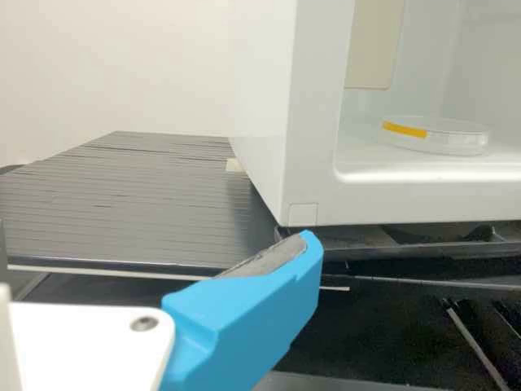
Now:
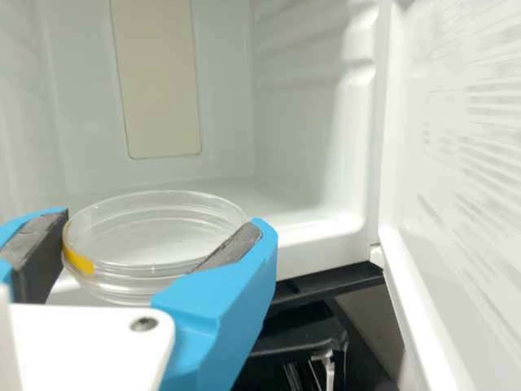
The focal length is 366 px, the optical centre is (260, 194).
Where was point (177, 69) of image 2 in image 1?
out of view
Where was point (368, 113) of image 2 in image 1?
out of view
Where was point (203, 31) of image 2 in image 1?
out of view
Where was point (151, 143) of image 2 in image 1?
[349, 74]
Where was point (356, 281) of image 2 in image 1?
out of view
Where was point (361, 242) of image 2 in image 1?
out of view
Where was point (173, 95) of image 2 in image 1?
[382, 23]
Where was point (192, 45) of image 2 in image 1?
out of view
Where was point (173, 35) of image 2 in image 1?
out of view
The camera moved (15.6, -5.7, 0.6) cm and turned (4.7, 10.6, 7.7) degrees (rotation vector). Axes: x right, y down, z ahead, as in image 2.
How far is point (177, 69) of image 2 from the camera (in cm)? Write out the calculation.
Same point in image 1: out of view, so can't triangulate
Depth ≈ 49.4 cm
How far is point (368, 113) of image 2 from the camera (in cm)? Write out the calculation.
Same point in image 1: out of view, so can't triangulate
Depth ≈ 30.4 cm
